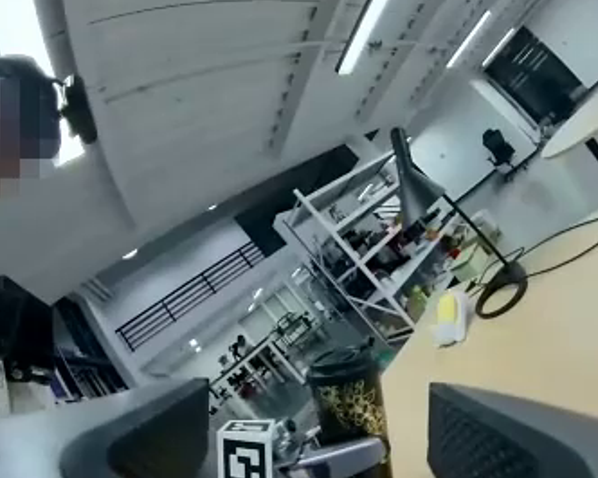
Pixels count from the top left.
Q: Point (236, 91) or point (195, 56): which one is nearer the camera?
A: point (195, 56)
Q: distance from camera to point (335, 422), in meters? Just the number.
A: 0.24
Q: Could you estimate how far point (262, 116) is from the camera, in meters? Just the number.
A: 2.70
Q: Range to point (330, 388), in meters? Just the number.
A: 0.25
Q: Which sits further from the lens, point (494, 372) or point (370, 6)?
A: point (370, 6)
